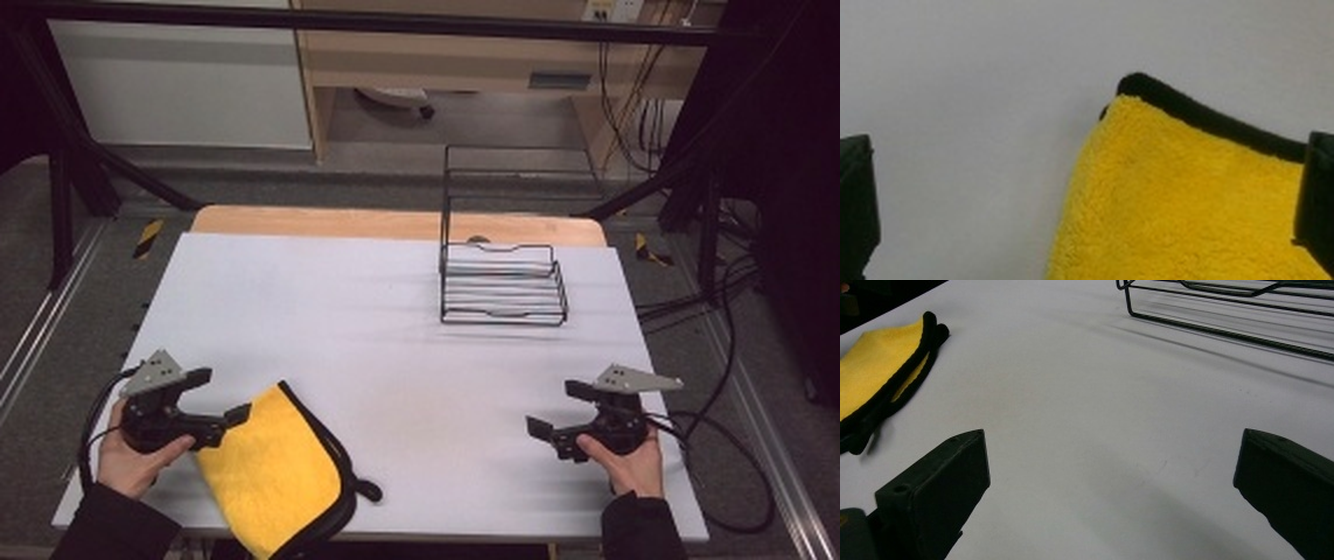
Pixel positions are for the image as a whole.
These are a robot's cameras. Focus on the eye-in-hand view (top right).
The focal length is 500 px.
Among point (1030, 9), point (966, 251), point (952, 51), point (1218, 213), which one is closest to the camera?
point (966, 251)

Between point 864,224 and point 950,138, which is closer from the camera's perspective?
point 864,224

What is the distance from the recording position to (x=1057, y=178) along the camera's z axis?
0.18 meters

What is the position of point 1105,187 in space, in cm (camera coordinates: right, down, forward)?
(0.6, 1.7, 17.9)

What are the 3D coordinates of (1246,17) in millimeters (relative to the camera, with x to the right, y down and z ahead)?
(81, -64, 263)

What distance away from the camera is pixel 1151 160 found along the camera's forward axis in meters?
0.19

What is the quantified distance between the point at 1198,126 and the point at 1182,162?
0.83 inches

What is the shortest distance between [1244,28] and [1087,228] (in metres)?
0.15

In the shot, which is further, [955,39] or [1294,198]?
[955,39]

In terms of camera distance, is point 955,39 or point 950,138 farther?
point 955,39

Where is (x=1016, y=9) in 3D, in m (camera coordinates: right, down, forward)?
(-0.034, -0.063, 0.235)

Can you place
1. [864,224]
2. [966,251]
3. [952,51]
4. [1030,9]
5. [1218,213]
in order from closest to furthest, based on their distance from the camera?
[864,224] < [966,251] < [1218,213] < [952,51] < [1030,9]

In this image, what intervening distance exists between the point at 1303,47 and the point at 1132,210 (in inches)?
5.50

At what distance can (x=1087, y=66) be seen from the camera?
0.22 meters

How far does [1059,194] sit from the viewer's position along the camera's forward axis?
0.581 feet

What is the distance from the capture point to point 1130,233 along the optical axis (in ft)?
0.56

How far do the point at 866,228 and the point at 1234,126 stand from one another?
160mm

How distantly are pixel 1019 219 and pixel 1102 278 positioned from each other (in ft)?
0.11

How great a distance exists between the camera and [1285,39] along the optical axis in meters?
0.26

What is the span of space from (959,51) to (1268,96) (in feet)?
0.46

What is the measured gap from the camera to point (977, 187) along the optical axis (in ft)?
0.57

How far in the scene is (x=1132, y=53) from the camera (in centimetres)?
23.0

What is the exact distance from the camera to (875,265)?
0.15 meters
